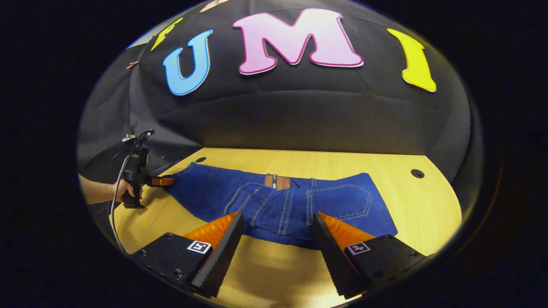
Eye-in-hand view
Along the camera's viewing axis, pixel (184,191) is 32 cm out.
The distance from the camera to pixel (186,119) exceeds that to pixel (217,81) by 17 cm.
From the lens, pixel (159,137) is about 62 cm away.
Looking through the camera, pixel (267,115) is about 46 cm away.
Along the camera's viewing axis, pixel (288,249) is 17 cm out.
